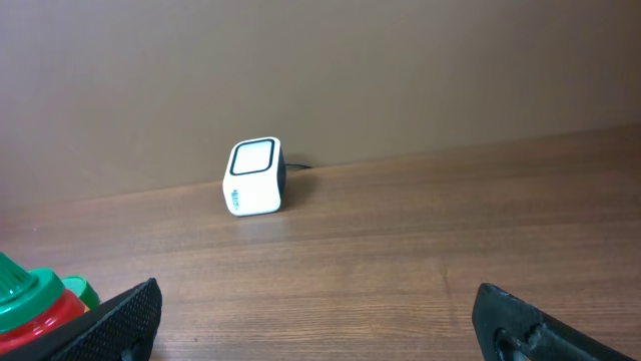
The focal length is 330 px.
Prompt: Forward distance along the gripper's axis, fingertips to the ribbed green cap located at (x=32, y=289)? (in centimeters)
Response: ~12.2 cm.

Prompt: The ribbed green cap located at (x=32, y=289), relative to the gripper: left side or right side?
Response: Left.

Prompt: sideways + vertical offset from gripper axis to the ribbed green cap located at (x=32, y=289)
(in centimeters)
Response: 22.6 cm to the left / 11.4 cm down.

